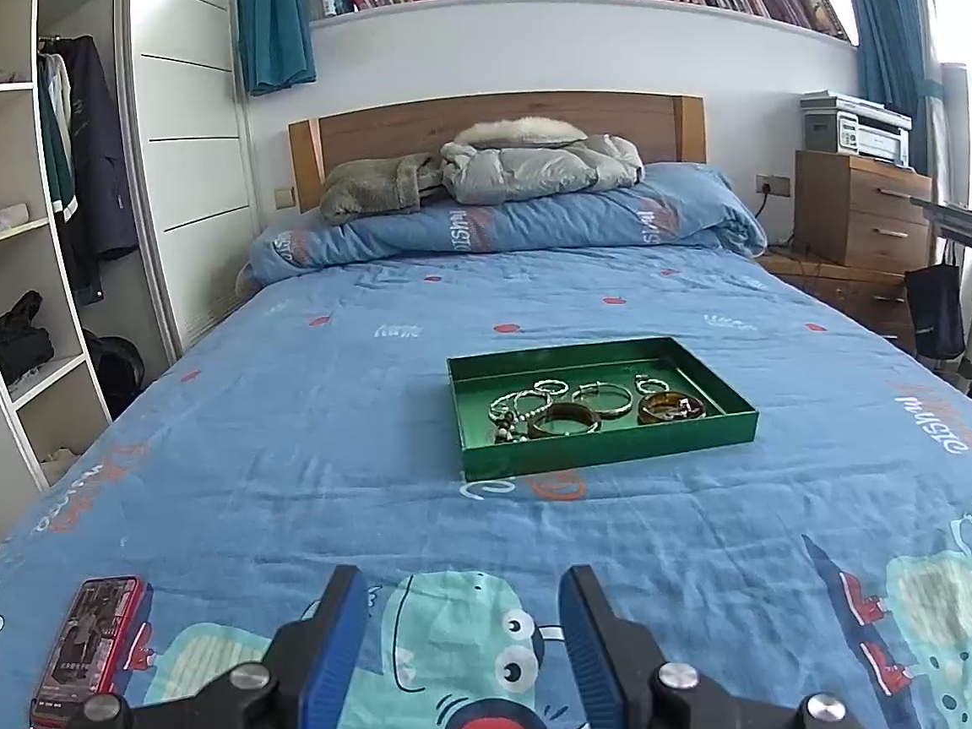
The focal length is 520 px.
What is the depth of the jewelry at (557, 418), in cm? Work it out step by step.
True span: about 7.5 cm
Edge pixels: (527, 422), (599, 414)
Span in pixels = sqrt((599 - 527)^2 + (422 - 414)^2) = 72 px
Distance from the camera = focal length * true span / span in pixels = 520 * 7.5 / 72 = 54.2 cm
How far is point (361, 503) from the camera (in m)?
0.450
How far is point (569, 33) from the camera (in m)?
1.458
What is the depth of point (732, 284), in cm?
102.0
